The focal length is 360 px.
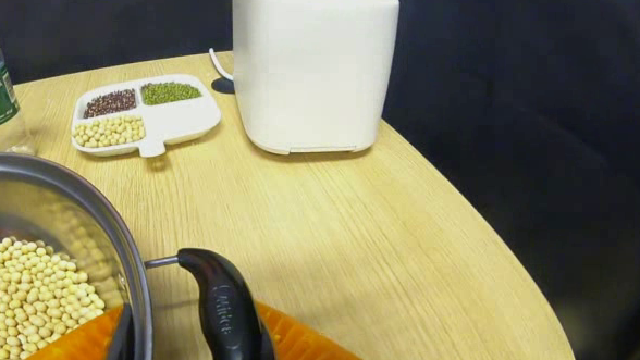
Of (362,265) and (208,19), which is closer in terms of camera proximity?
(362,265)

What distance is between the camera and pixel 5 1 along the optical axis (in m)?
0.32

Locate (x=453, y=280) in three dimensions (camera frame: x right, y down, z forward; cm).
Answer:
(10.0, 7.7, 22.4)

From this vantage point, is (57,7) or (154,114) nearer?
(154,114)

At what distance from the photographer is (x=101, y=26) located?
1.474 ft

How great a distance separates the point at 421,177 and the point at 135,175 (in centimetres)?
25.5

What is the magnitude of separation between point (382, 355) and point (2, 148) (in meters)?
0.36

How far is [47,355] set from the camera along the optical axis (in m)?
0.07

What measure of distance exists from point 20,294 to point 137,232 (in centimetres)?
9.9

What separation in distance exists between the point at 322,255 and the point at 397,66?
0.61 metres

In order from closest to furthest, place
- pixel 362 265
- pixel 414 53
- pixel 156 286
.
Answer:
pixel 156 286 → pixel 362 265 → pixel 414 53

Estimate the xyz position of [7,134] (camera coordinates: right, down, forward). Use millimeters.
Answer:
(-275, -45, 216)

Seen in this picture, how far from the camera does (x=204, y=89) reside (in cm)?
37.7

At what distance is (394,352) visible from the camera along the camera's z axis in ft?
0.58

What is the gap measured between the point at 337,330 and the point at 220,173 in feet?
0.57

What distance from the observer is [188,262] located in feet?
0.47

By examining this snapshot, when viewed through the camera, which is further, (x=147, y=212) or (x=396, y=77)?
(x=396, y=77)

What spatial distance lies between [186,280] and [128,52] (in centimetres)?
51.4

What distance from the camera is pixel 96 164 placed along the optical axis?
26.8 cm

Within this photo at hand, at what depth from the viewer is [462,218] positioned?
27.6 cm

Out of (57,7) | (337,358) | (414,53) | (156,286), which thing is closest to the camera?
(337,358)

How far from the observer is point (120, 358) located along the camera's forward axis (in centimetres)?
8.8

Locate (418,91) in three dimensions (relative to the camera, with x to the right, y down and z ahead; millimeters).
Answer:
(227, -203, 718)
